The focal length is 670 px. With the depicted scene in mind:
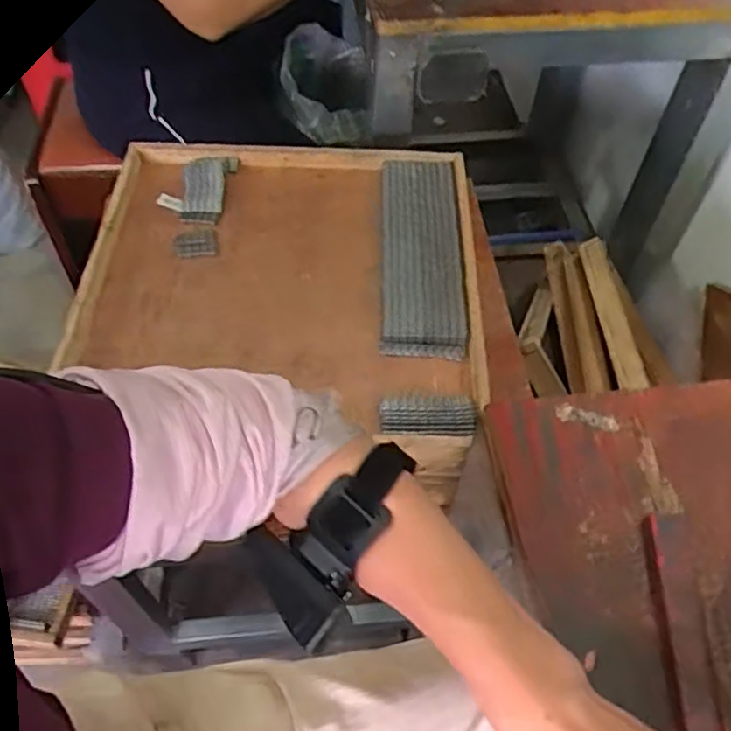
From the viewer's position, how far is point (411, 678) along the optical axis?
1.790 feet

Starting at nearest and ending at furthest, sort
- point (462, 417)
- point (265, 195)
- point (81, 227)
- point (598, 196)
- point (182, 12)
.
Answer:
point (462, 417), point (265, 195), point (182, 12), point (81, 227), point (598, 196)

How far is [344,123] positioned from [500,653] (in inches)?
40.77

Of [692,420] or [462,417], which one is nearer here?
[692,420]

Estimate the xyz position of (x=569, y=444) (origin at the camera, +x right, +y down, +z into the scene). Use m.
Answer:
(0.133, 0.052, 0.436)

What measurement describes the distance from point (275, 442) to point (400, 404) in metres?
0.28

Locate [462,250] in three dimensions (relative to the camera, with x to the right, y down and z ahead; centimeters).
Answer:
(10.0, -11.8, 68.8)

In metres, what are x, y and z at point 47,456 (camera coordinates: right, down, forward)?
(-0.131, 0.038, 0.275)

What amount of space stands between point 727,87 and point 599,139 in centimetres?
50.0

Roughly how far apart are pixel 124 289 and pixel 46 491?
1.630 feet

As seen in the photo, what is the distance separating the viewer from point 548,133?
4.738 feet

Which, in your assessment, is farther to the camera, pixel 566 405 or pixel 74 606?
pixel 74 606

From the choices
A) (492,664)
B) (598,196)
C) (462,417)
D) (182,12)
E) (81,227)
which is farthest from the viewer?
(598,196)

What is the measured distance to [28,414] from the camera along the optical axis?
0.895 ft

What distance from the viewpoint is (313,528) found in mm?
349

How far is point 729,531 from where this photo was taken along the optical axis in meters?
0.41

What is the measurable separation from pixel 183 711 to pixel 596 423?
37.2 centimetres

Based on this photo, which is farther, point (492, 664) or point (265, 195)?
point (265, 195)

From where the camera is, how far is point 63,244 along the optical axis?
1.26 metres

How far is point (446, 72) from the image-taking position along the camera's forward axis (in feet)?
2.62

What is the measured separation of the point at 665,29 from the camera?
784 millimetres

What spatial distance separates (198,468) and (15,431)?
0.08 m

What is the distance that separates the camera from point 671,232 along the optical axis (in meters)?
1.07
